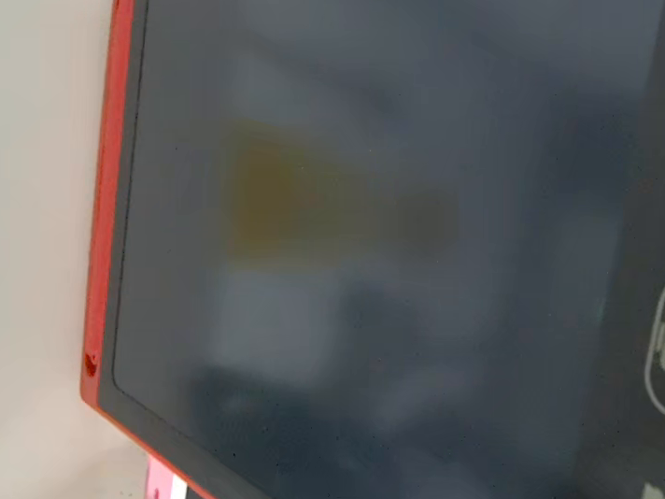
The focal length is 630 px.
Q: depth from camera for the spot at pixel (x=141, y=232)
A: About 8.5 in.
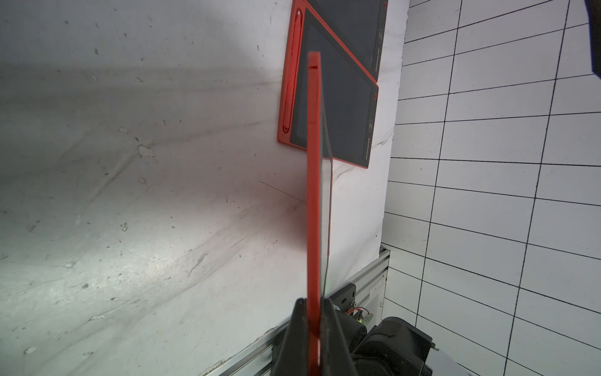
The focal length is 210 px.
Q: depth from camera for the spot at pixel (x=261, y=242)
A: About 8.9 in.
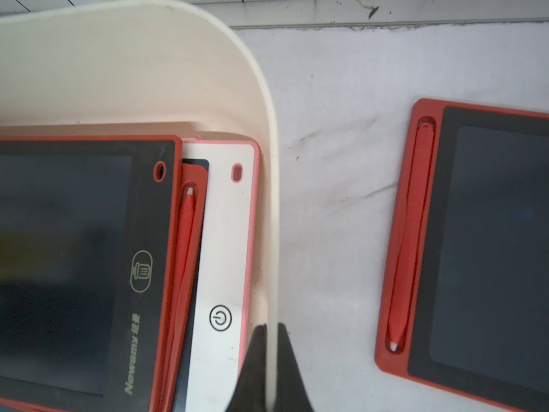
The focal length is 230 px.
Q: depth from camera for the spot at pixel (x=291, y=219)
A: About 5.5 in.
